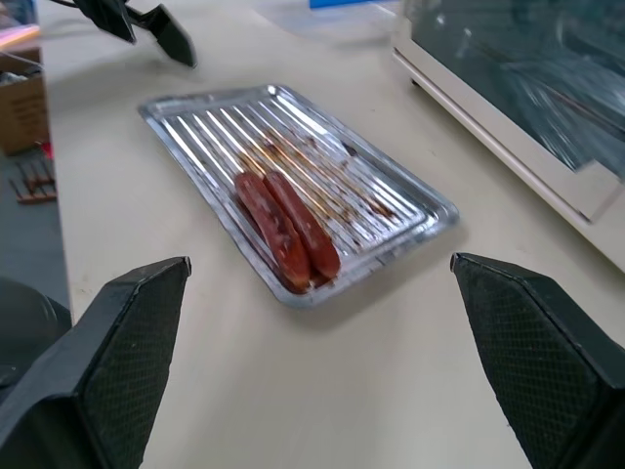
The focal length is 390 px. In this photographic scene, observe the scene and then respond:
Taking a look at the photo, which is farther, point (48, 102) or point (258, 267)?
point (48, 102)

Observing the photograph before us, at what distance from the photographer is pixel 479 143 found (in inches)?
13.43

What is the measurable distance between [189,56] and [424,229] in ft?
0.943

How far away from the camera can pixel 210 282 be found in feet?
0.712

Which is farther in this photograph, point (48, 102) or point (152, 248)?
point (48, 102)

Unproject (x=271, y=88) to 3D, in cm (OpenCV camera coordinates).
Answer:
(-3.3, -13.9, 36.8)

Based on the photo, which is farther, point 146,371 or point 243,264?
point 243,264

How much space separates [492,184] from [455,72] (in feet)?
0.336

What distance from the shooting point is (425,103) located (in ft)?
1.272

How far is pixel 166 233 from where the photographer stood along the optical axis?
0.756 ft

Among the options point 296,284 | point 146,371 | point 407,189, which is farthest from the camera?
point 407,189

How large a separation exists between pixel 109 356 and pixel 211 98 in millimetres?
314

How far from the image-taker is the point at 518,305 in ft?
0.243

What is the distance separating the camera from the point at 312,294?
8.08 inches

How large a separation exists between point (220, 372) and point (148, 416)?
0.378ft

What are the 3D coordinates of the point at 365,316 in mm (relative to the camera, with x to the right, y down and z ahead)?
(33, 45, 215)

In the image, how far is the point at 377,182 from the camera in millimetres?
285

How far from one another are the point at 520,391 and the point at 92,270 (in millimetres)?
210

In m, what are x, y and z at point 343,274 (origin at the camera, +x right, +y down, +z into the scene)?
(0.021, 0.023, 0.223)

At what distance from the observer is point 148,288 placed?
76 mm

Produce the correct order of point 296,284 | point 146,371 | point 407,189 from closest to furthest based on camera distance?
point 146,371 → point 296,284 → point 407,189

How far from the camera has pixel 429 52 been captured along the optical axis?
35.0 cm
